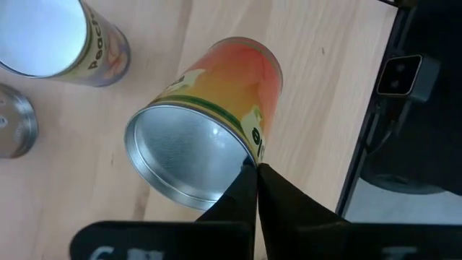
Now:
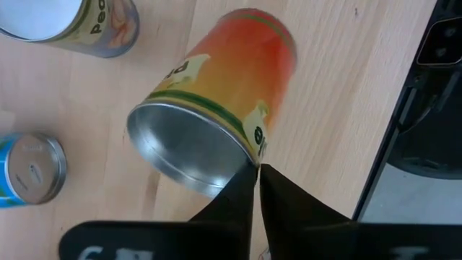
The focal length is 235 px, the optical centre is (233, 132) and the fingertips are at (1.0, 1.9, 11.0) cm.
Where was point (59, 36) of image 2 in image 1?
[62, 72]
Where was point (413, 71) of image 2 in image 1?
[374, 99]
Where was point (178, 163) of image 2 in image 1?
[171, 178]
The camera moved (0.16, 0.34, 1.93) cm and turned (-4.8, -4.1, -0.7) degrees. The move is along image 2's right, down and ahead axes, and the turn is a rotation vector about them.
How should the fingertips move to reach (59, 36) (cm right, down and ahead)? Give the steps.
Match in image 1: (62, 72)
Lens distortion: small
Corrected for the turn = (62, 72) rotated by (4.8, 4.1, 0.7) degrees = (84, 52)
Disparity in x = 84 - 59 = 25 px
Pixels from centre = 84 - 233 = -149 px
Depth = (focal length * move right - pixels from centre * move ahead) / disparity = (235 * 0.16 - (-149) * 1.93) / 25 = (37.6 - (-287.57)) / 25 = 325.17 / 25 = 13.0 cm
Right of the camera ~ -9.8 cm
Down from the camera ~ -5.4 cm
Offset = (right, down, depth) - fingertips = (-9.8, -5.4, 13.0) - (1.0, 1.9, 11.0) = (-10.8, -7.3, 2.0) cm
Is that point where the fingertips would close? no
